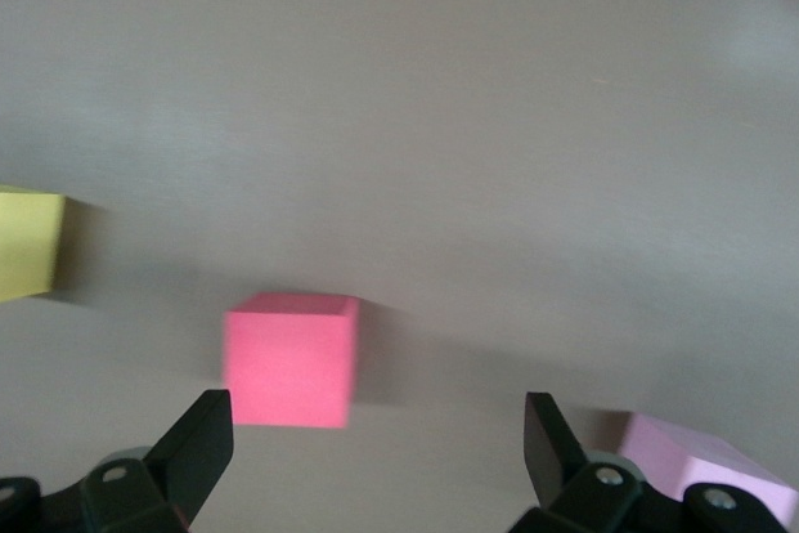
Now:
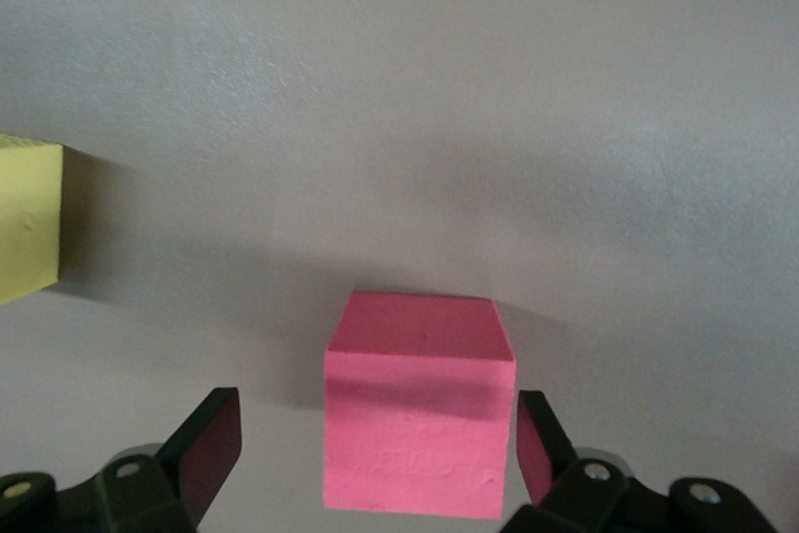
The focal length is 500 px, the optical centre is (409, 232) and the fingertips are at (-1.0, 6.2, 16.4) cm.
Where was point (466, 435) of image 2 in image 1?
[320, 369]
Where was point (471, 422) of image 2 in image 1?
[323, 360]
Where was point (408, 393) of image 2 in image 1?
[279, 340]
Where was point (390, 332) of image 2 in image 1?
[273, 307]
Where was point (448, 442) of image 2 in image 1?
[307, 373]
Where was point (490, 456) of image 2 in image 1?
[337, 383]
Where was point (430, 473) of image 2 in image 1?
[295, 395]
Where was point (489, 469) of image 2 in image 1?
[336, 392]
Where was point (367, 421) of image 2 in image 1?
[251, 358]
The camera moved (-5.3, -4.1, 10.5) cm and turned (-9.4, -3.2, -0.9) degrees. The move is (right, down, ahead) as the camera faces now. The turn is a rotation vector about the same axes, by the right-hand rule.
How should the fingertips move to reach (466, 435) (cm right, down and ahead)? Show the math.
In image 1: (320, 369)
Lens distortion: small
With the camera's turn undone = (320, 369) rotated by (9.4, 3.2, 0.9) degrees = (349, 282)
Parallax in y = 282 − 435 = -153 px
Pixels from centre = 282 − 232 = 50 px
Depth = (focal length × move down − pixels from centre × move ahead) / parallax = (500 × (-4.1) − 50 × 10.5) / (-153) = (-2050 − 525) / (-153) = -2575 / (-153) = 16.8 cm
Right of the camera = (x − centre x) × depth / focal length = (466 − 409) × 16.8 / 500 = 1.9 cm
Down from the camera = (y − centre y) × depth / focal length = (435 − 232) × 16.8 / 500 = 6.8 cm
From the fingertips = (right, down, depth) − fingertips = (1.9, 6.8, 16.8) − (-1.0, 6.2, 16.4) = (2.9, 0.6, 0.4) cm
Would closing now pinch that exact spot? maybe
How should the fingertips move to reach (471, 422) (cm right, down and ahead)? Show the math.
In image 1: (323, 360)
Lens distortion: small
With the camera's turn undone = (323, 360) rotated by (9.4, 3.2, 0.9) degrees = (352, 274)
Parallax in y = 274 − 422 = -148 px
Pixels from centre = 274 − 232 = 42 px
Depth = (focal length × move down − pixels from centre × move ahead) / parallax = (500 × (-4.1) − 42 × 10.5) / (-148) = (-2050 − 441) / (-148) = -2491 / (-148) = 16.8 cm
Right of the camera = (x − centre x) × depth / focal length = (471 − 409) × 16.8 / 500 = 2.1 cm
Down from the camera = (y − centre y) × depth / focal length = (422 − 232) × 16.8 / 500 = 6.4 cm
From the fingertips = (right, down, depth) − fingertips = (2.1, 6.4, 16.8) − (-1.0, 6.2, 16.4) = (3.1, 0.2, 0.4) cm
Would closing now pinch that exact spot? maybe
